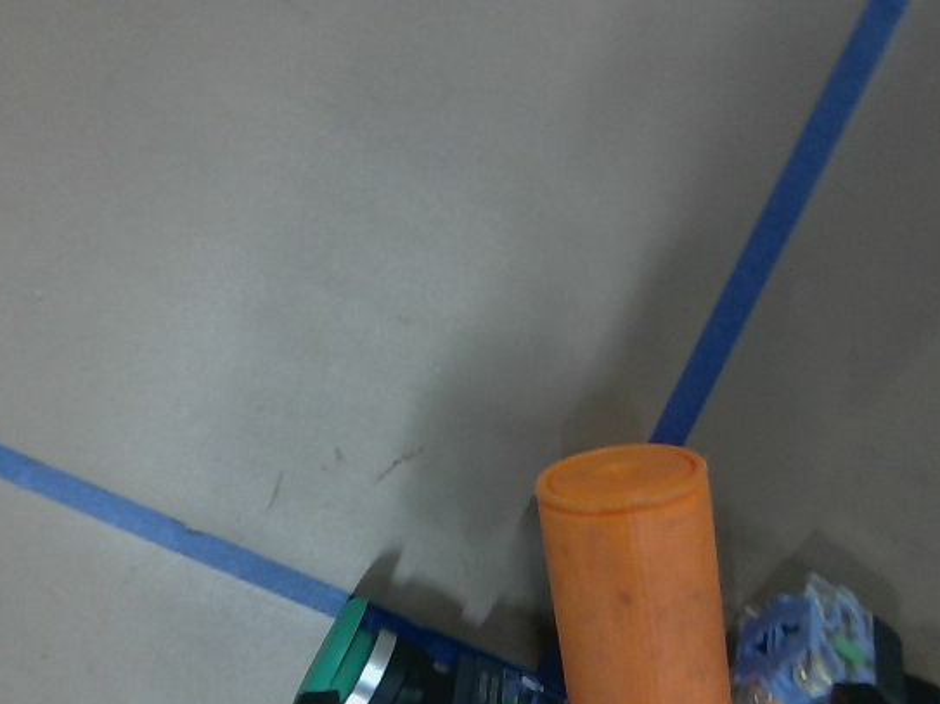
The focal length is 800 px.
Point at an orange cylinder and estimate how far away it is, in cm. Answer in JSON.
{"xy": [625, 511], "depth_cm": 19.7}
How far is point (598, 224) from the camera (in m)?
0.224
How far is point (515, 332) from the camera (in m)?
0.231
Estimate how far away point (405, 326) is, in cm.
23.1
